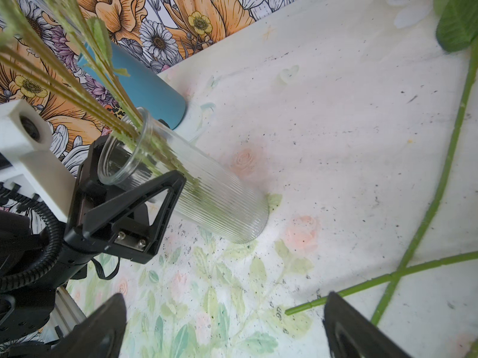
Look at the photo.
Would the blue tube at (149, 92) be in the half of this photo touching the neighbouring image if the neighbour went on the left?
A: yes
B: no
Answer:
A
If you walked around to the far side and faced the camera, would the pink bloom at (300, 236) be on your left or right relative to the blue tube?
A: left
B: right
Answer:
A
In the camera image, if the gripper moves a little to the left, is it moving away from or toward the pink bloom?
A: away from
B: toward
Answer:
A
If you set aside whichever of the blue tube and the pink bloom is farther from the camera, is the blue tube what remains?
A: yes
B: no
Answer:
B
